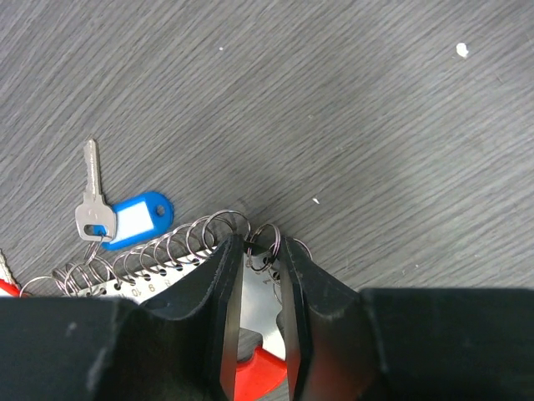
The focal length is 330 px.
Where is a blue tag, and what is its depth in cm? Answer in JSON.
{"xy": [145, 216], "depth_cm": 16.2}
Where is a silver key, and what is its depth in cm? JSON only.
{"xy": [93, 213], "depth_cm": 17.2}
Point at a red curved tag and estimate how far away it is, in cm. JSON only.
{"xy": [259, 375], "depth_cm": 16.8}
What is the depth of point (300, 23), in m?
0.13
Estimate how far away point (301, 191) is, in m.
0.15
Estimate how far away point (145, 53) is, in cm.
15.0
